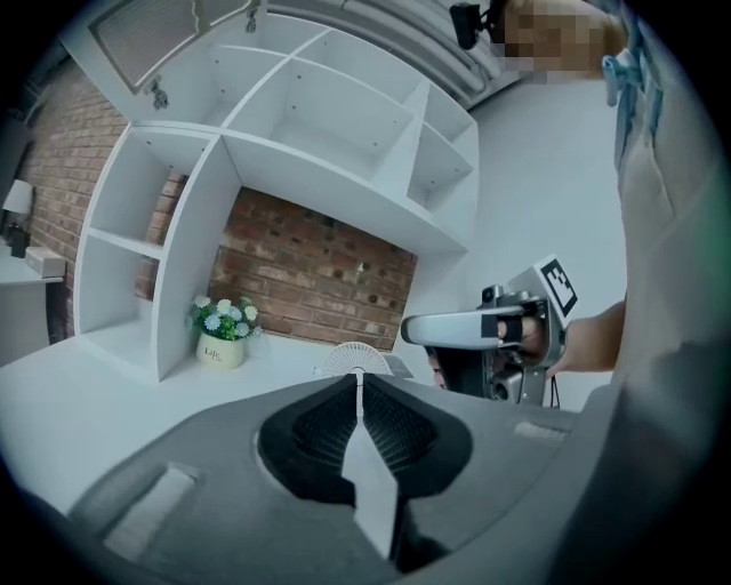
<question>What's the distance to point (338, 280) from the camera position?</question>
<answer>Approx. 649 mm.</answer>
<question>What's the distance to point (246, 275) from the camera position?</question>
<answer>Approx. 515 mm.</answer>
<question>What's the distance to point (388, 214) from the camera position?</question>
<answer>Approx. 433 mm.</answer>
<question>What's the distance to point (415, 227) from the camera position?</question>
<answer>Approx. 464 mm.</answer>
<question>What's the distance to point (377, 245) from the camera position?</question>
<answer>Approx. 699 mm.</answer>
<question>What's the distance to point (299, 242) from the camera position?</question>
<answer>Approx. 577 mm.</answer>
<question>Estimate the camera's range to point (416, 249).</question>
<answer>Approx. 645 mm.</answer>
